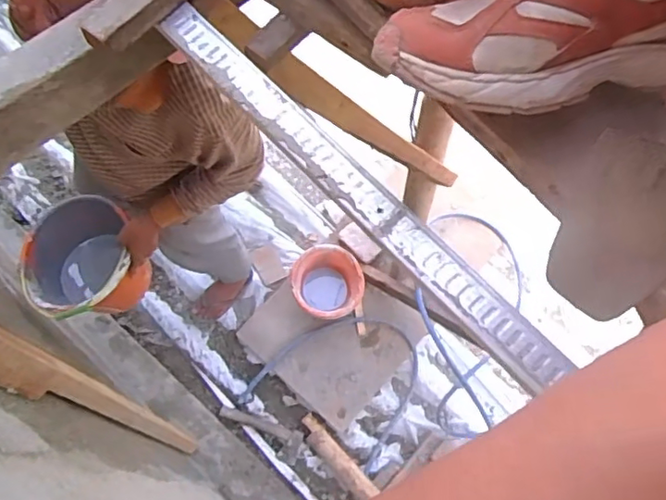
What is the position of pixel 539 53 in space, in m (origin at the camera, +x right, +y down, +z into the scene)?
(0.131, -0.124, 0.367)

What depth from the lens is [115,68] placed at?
592 mm

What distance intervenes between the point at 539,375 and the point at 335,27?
36.3 cm

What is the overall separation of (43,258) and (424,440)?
4.830 feet

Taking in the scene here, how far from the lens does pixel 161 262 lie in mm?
2146

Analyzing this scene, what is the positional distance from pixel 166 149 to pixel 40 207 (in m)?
1.321

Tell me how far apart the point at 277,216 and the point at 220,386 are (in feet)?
2.284

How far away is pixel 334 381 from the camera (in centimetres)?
216.1

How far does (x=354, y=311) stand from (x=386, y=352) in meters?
0.200

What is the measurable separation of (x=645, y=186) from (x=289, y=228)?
1.987 metres

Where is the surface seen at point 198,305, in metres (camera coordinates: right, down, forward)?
(-0.487, 0.199, 2.097)

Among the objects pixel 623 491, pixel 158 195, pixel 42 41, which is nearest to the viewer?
pixel 623 491

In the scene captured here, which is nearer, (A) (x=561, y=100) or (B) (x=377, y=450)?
(A) (x=561, y=100)

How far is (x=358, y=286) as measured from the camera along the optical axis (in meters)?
2.118

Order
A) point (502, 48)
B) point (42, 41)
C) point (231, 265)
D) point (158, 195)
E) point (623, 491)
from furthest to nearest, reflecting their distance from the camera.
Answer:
point (231, 265), point (158, 195), point (42, 41), point (502, 48), point (623, 491)

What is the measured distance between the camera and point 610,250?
1.358 ft

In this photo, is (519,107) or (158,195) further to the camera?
(158,195)

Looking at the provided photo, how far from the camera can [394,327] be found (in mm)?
2222

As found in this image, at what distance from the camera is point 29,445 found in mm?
685

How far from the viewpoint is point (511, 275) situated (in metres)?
2.419

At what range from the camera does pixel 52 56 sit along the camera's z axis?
0.551 metres

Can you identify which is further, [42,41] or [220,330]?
[220,330]

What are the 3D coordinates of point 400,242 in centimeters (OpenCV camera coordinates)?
(5.2, -0.6, 45.2)
